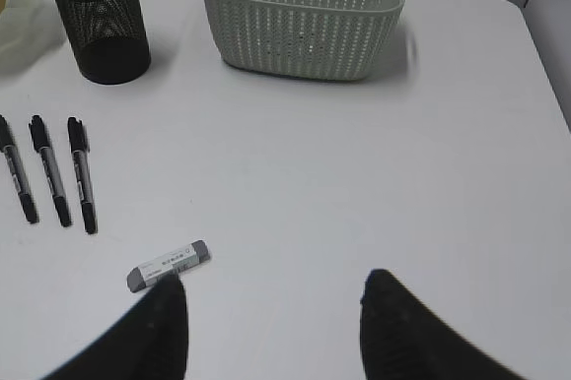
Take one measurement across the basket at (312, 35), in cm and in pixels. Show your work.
Real size ~ 17.7 cm
Edge pixels: (213, 36), (390, 36)
Apparent size = 390 - 213 = 177 px
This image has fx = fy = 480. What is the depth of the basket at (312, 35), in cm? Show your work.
Depth = focal length * real size / apparent size = 480 * 17.7 / 177 = 48.0 cm
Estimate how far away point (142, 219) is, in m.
0.403
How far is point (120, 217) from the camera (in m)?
0.403
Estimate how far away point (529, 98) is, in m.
0.514
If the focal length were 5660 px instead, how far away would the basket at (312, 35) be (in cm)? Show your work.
Depth = focal length * real size / apparent size = 5660 * 17.7 / 177 = 566.0 cm
